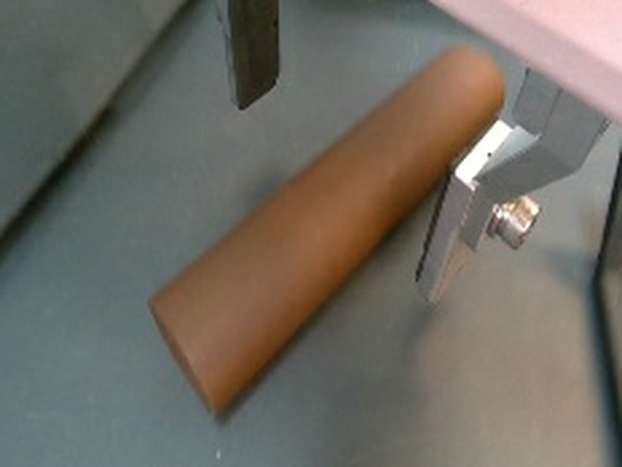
| object length the brown rod located at (239, 304) | 14.8 centimeters |
| the brown rod located at (239, 304) depth estimate | 11.6 centimeters |
